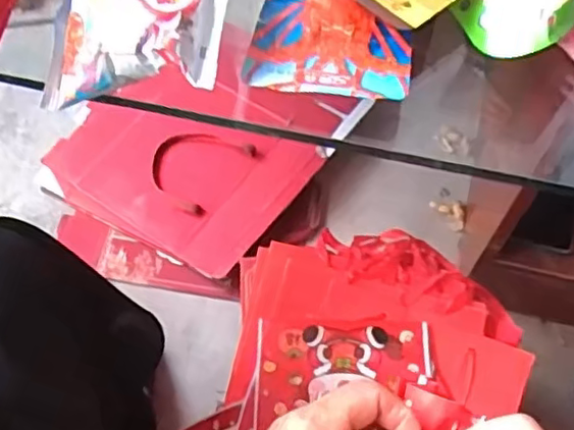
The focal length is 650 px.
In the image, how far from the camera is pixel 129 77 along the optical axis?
1.261 feet

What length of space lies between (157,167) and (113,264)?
0.480ft

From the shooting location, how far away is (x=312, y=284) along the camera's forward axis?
595 millimetres

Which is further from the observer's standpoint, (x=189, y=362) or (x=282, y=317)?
(x=189, y=362)

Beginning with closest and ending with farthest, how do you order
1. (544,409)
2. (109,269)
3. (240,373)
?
1. (240,373)
2. (544,409)
3. (109,269)

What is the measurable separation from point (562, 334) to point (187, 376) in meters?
0.490

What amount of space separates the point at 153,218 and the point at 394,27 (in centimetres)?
52.6

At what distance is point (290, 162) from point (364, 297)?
0.347 m

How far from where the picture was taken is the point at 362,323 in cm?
57.7

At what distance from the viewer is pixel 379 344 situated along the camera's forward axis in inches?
22.31

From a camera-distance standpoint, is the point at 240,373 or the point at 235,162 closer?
the point at 240,373

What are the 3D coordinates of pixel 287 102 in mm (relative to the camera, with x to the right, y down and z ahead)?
(-1, -159, 947)

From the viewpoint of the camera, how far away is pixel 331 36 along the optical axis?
418 millimetres

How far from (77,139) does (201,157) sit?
18.7cm

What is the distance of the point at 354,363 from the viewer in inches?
21.73

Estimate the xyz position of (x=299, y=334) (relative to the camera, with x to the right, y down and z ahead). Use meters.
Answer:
(0.011, 0.107, 0.568)

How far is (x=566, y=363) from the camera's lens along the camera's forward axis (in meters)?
0.821

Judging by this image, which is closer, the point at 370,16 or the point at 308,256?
the point at 370,16

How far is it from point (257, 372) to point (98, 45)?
30.5cm

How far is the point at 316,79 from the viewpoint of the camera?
0.398m

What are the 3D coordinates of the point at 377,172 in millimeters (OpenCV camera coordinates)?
(130, -59, 951)

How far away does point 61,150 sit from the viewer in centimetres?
92.8

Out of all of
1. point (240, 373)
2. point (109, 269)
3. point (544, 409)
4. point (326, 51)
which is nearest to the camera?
point (326, 51)
